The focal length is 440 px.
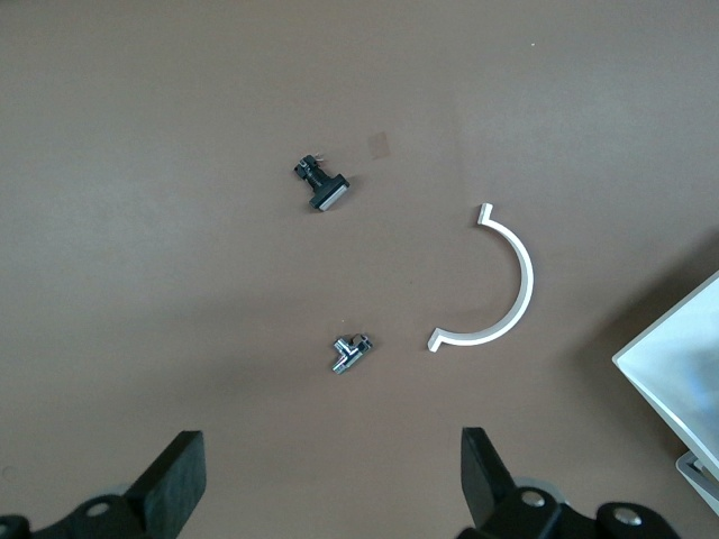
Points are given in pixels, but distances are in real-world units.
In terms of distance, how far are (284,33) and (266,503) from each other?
0.62 m

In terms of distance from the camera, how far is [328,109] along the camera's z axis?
53.4cm

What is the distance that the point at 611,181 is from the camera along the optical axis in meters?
0.53

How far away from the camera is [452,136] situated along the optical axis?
532 millimetres

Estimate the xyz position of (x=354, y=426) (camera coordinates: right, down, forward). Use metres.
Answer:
(-0.012, 0.205, 0.587)

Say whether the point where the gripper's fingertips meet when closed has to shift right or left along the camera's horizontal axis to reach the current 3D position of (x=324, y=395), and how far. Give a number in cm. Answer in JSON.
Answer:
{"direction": "left", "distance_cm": 4.2}

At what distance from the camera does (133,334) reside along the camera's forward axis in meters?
0.58

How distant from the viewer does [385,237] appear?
1.810 feet

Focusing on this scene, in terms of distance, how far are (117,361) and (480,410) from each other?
19.48 inches

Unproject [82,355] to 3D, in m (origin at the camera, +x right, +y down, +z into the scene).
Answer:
(-0.384, 0.111, 0.591)

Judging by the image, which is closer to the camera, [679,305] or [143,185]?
[679,305]

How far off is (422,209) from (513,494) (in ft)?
1.51

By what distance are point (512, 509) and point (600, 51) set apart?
1.888ft

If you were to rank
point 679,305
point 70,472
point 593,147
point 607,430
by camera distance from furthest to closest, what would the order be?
point 70,472
point 607,430
point 593,147
point 679,305

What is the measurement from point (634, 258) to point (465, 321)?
0.732 feet

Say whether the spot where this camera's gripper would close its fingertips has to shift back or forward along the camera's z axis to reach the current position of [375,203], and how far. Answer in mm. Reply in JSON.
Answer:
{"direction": "forward", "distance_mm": 383}

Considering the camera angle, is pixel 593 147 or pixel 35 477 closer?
pixel 593 147

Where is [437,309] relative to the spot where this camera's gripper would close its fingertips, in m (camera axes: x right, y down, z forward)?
(0.106, -0.017, 0.397)

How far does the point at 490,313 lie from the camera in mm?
559

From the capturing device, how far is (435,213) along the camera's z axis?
545 mm

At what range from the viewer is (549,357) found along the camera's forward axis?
1.846 ft

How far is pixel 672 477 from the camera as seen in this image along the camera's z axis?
577mm

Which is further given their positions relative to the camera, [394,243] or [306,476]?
[306,476]

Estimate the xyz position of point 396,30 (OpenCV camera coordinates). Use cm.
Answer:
(4.0, -29.2, 51.9)

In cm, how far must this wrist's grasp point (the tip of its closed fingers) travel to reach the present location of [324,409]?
44.0

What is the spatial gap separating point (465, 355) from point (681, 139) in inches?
14.54

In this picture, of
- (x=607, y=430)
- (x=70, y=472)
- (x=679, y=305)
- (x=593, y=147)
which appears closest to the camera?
(x=679, y=305)
